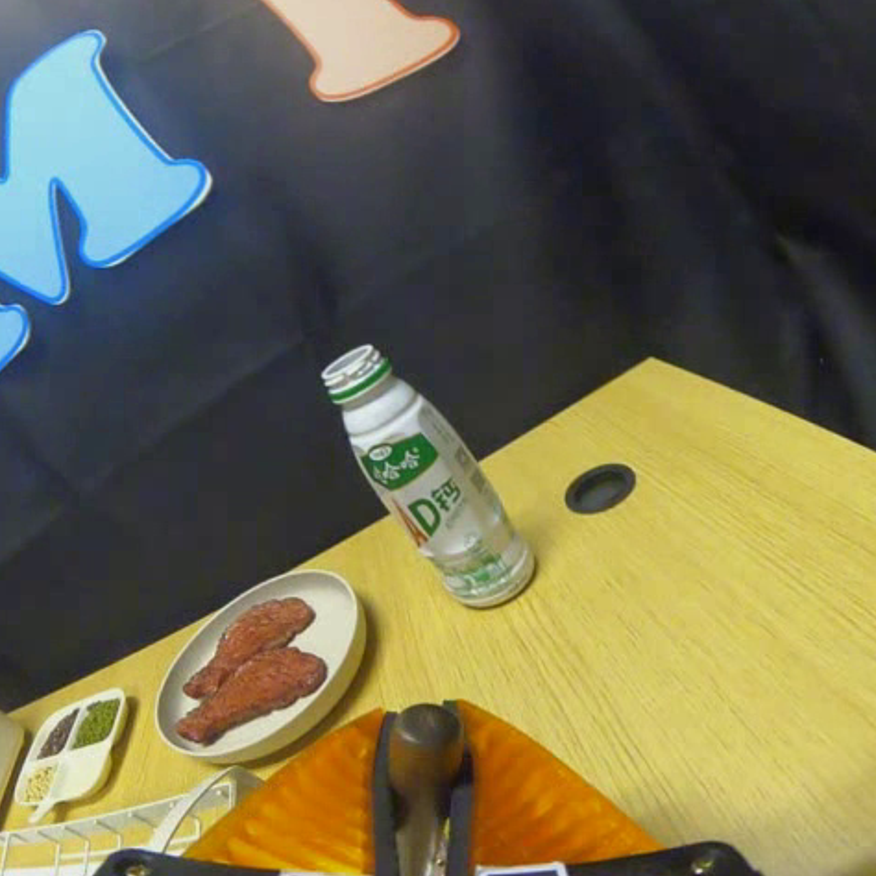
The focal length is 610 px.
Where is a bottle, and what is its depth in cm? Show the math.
Position in the image: (433, 479)
Opposite edges: (385, 507), (467, 447)
Size in the image = sqrt((467 - 385)^2 + (507 - 447)^2) = 102 px
Physical size ≈ 6.0 cm
Depth = focal length * physical size / size in the image = 610 * 6.0 / 102 = 35.9 cm
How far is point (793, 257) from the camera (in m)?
0.529
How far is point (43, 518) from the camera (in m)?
0.585
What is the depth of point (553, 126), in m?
0.501
